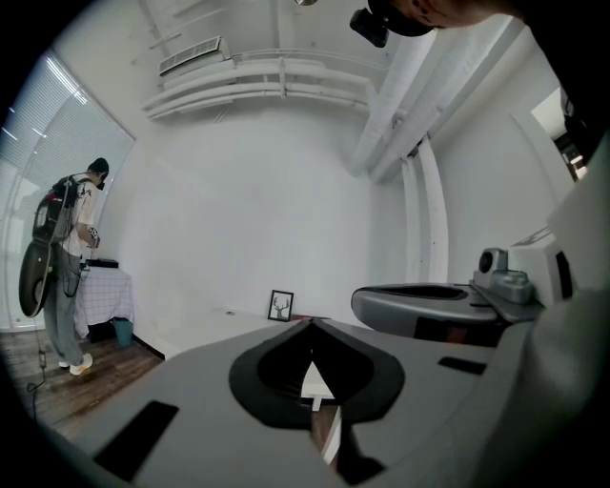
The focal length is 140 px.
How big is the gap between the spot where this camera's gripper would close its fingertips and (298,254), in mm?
886

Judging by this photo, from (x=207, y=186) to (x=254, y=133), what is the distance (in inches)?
28.26

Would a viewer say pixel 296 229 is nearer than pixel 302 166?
Yes

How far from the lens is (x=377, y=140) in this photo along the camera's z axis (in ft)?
2.456

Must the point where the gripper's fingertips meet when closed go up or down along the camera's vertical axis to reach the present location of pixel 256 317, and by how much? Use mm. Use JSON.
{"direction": "down", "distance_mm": 424}

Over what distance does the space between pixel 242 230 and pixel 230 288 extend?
43.3 centimetres

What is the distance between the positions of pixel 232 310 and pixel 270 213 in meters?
0.755

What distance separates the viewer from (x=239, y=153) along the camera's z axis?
1153mm

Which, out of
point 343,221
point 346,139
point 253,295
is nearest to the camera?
point 253,295

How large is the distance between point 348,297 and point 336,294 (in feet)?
0.281

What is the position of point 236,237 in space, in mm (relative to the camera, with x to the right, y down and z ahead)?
(-516, -49, 1002)

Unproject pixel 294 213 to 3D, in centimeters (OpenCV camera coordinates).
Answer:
(-8.6, -23.4, 105.1)

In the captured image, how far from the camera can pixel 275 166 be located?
1129 millimetres

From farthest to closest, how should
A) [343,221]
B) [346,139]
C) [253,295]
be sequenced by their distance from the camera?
[346,139] > [343,221] > [253,295]

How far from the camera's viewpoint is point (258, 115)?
1.275 metres

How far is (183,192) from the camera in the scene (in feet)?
3.504

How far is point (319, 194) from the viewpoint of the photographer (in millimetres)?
1087

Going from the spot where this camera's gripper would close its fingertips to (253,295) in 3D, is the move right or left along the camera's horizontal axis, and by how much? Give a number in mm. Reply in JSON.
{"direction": "left", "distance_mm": 378}

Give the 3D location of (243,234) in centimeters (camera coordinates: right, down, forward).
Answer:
(-46.4, -7.0, 100.8)

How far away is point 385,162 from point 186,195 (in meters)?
1.711

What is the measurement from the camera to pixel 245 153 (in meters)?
1.153

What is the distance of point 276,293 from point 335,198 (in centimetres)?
82.2

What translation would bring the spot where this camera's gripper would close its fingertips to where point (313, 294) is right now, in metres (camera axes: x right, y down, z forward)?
(0.037, 0.285, 0.837)

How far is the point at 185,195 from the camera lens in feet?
3.478

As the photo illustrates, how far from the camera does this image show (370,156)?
923mm

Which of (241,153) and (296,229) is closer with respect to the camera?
(296,229)
